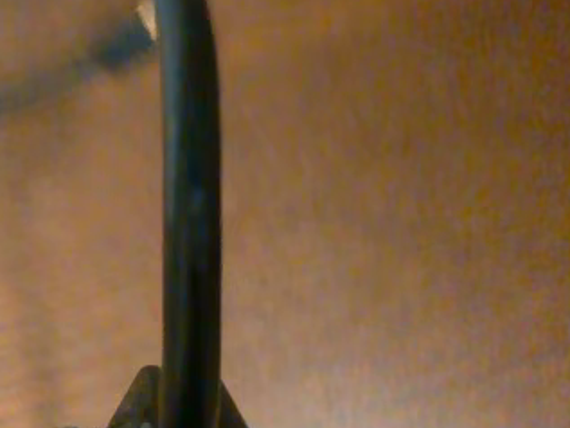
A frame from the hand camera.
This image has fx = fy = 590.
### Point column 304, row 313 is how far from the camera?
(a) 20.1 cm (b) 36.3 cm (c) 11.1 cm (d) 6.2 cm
a

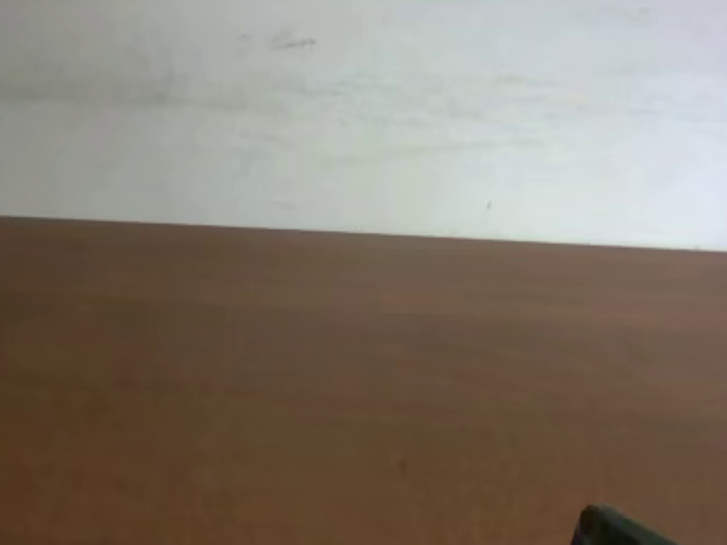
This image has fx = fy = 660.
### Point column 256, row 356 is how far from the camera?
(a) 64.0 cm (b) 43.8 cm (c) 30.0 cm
b

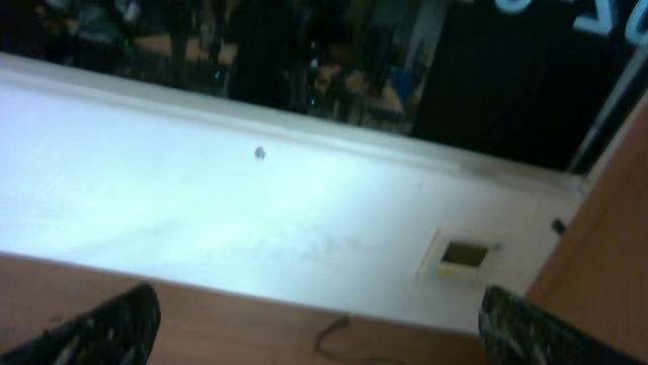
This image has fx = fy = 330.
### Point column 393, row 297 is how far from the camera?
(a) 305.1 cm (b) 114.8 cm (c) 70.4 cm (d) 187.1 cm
c

